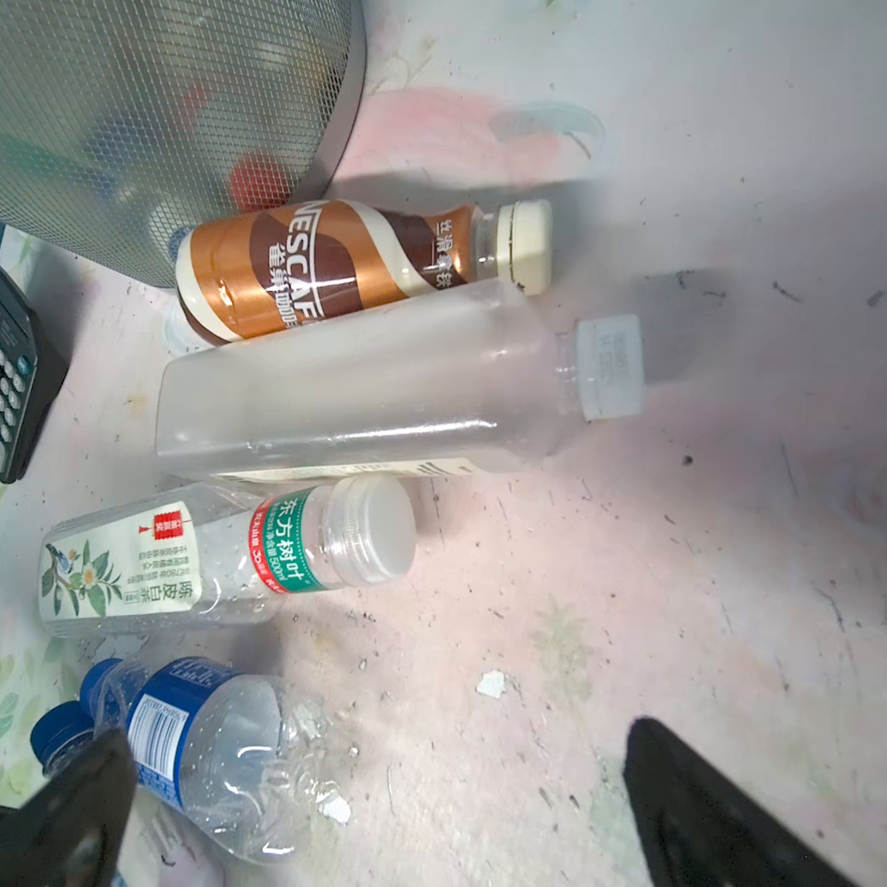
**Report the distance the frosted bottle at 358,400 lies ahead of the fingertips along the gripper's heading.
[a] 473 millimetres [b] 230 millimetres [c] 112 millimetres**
c

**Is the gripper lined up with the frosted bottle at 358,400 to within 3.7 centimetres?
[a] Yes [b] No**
a

